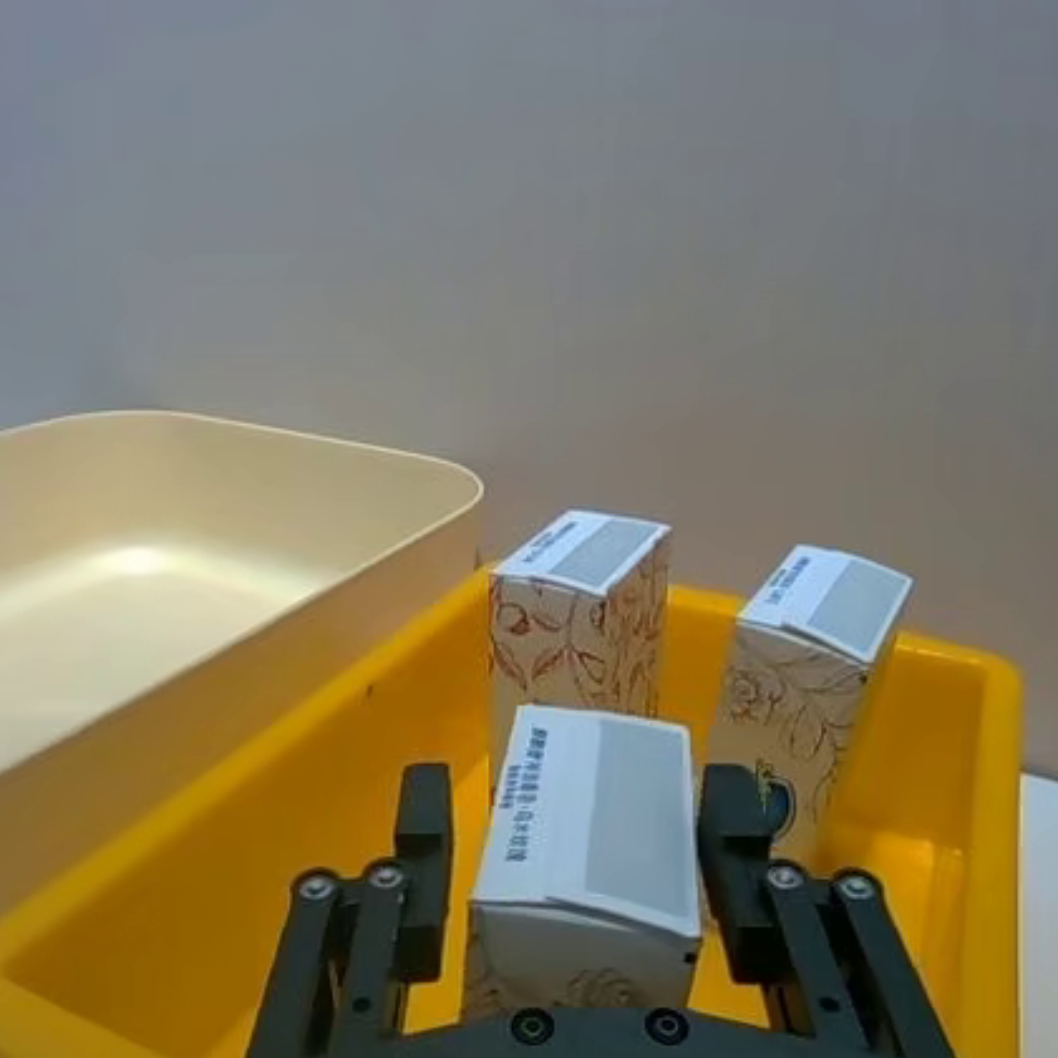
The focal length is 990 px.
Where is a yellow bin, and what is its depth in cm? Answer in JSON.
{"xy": [107, 996], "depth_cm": 20.4}
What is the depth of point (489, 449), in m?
0.443
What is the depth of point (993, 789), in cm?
24.0
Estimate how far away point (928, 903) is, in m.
0.301
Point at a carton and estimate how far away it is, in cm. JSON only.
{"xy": [583, 905], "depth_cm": 15.0}
